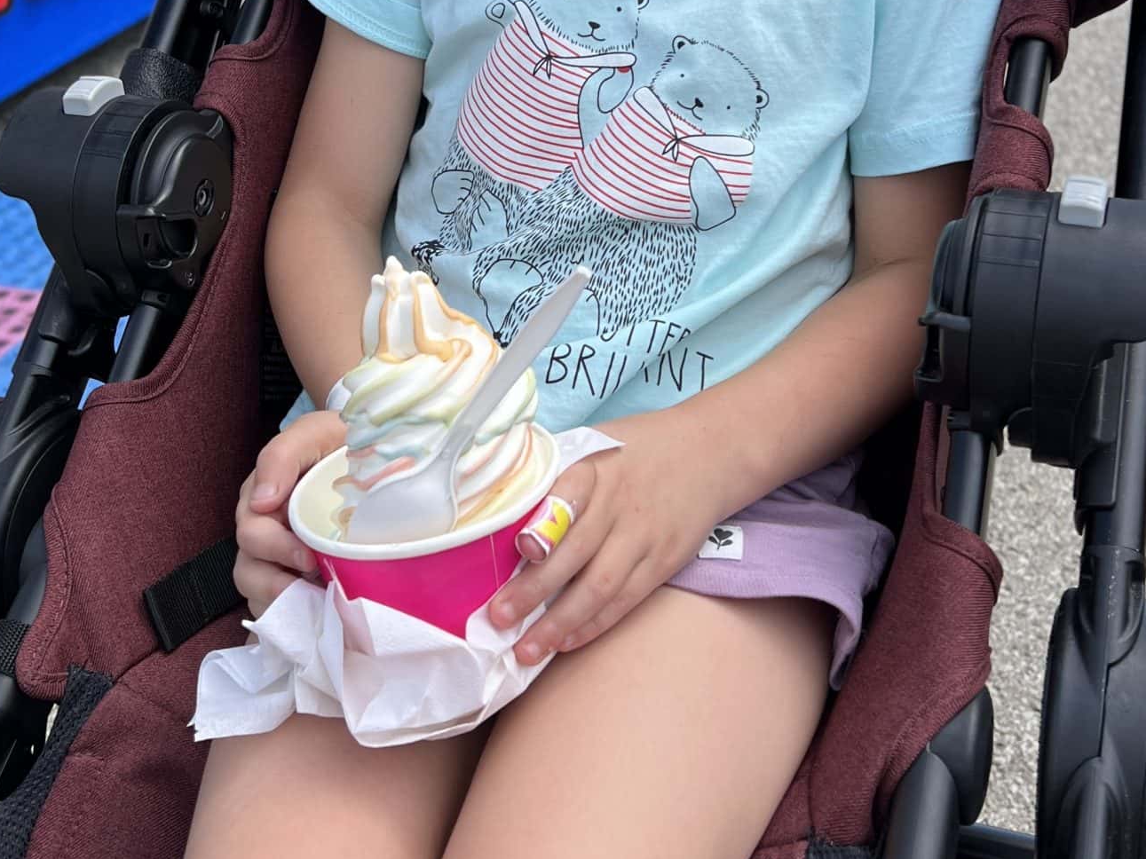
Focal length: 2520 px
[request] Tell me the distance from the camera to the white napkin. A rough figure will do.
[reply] 75 centimetres
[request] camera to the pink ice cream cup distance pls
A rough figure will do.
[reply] 73 centimetres
